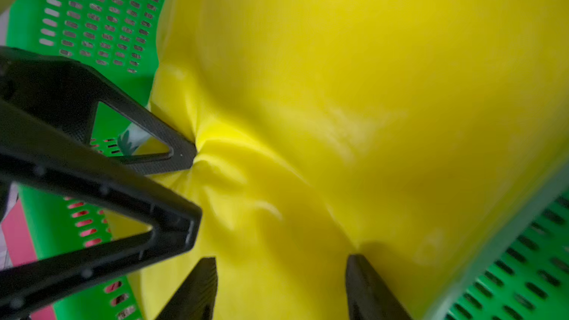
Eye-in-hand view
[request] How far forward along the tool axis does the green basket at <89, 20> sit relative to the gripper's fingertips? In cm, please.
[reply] 14.9
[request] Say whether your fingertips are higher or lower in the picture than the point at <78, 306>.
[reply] higher
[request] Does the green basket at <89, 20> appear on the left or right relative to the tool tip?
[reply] left
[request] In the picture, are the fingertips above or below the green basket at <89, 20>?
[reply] below
